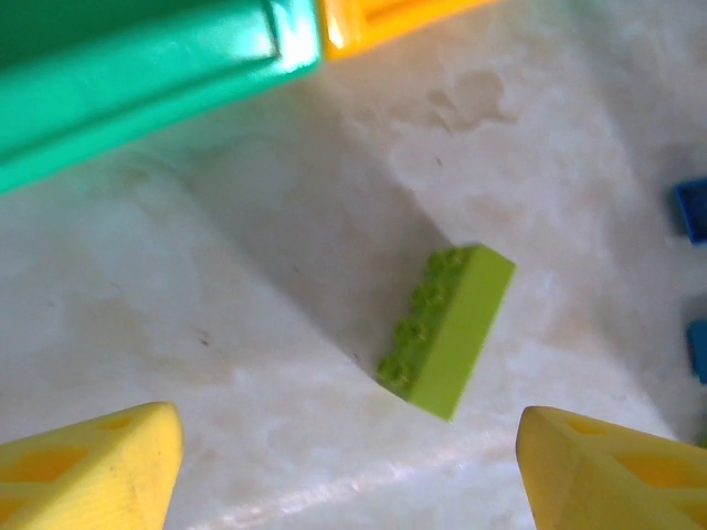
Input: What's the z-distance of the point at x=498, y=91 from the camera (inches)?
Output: about 8.0 in
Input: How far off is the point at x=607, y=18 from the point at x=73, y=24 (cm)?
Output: about 24.6 cm
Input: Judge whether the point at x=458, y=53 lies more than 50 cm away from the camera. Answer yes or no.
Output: no
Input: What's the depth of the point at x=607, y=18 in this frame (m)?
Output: about 0.221 m
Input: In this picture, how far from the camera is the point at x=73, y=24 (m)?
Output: about 0.157 m
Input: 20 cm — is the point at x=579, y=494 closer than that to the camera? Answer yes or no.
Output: yes
